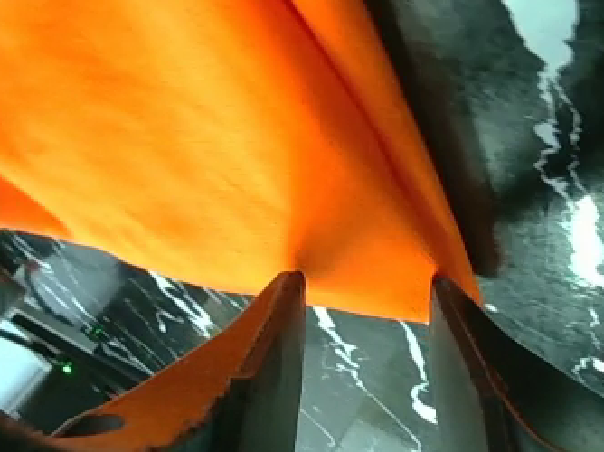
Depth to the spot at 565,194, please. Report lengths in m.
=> 0.119
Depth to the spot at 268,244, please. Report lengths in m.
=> 0.159
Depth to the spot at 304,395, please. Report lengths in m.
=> 0.327
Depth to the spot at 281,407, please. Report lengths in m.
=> 0.117
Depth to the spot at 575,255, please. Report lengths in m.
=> 0.131
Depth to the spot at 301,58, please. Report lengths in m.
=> 0.118
